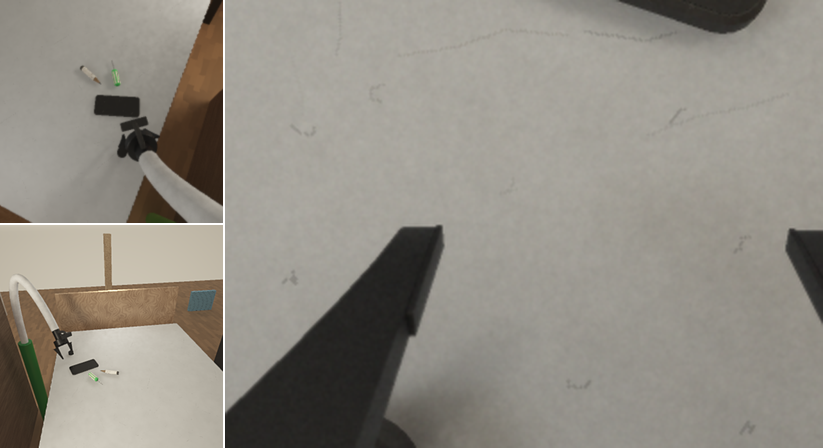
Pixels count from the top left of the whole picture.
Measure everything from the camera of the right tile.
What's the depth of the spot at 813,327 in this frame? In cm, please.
~14.5 cm
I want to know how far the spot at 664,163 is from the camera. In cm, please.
~15.0 cm
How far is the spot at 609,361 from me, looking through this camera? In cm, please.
~14.5 cm
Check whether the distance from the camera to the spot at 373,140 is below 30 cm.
Yes
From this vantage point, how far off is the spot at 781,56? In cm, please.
~15.3 cm
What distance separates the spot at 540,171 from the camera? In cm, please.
~15.0 cm
